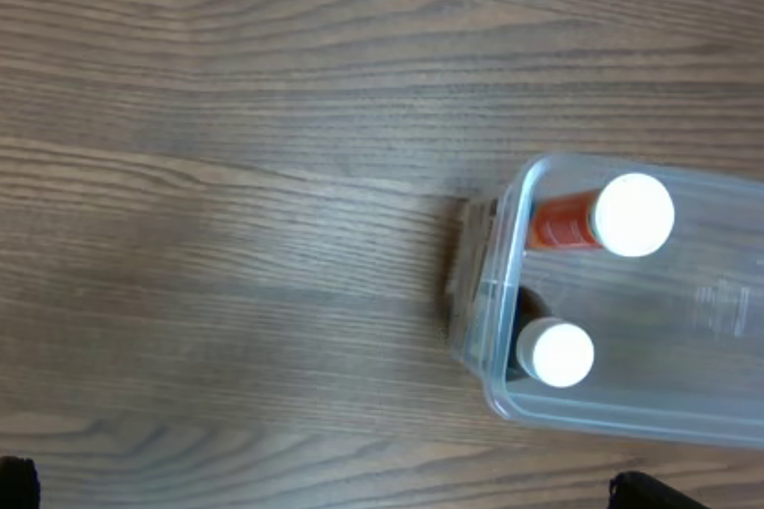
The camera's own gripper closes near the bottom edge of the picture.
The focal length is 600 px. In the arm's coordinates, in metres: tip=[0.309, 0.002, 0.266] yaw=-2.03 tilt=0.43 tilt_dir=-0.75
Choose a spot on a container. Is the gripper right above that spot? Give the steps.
Container: at (742, 324)
Spot straight below the gripper: (260, 314)
Gap right in the image ≈ 0.332 m
Gap up in the image ≈ -0.009 m
Image right, in the arm's axes = (cos(yaw), sin(yaw)) = (cos(-2.03), sin(-2.03)) = (-0.443, -0.896)
Image up, in the arm's axes = (-sin(yaw), cos(yaw)) = (0.896, -0.443)
Move = gap right · image right + gap up · image up = 0.332 · (-0.443, -0.896) + (-0.009) · (0.896, -0.443) = (-0.155, -0.293) m
Goal = tip + move = (0.309, 0.002) + (-0.155, -0.293) = (0.154, -0.291) m
Distance to move = √((-0.155)² + (-0.293)²) = 0.331 m
Lined up (within 0.02 m)? 0.331 ≥ 0.02, so no
